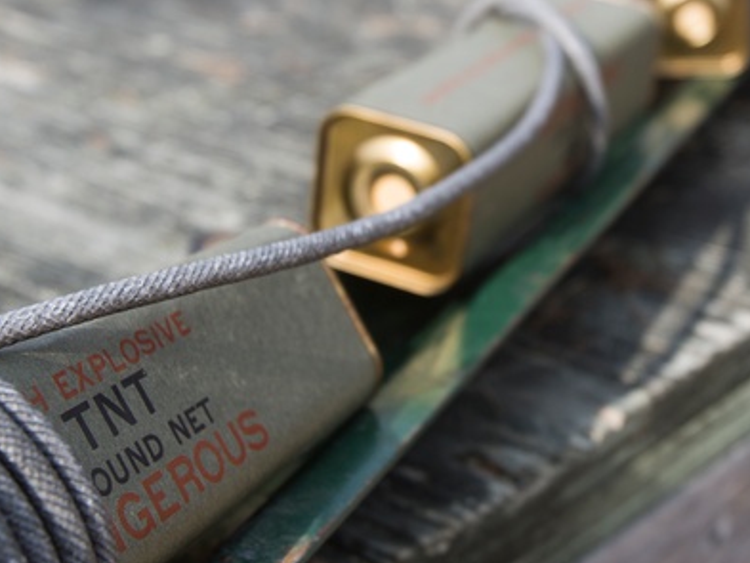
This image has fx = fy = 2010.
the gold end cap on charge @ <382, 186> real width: 1.8 inches
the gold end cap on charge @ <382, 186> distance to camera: 22.0 inches
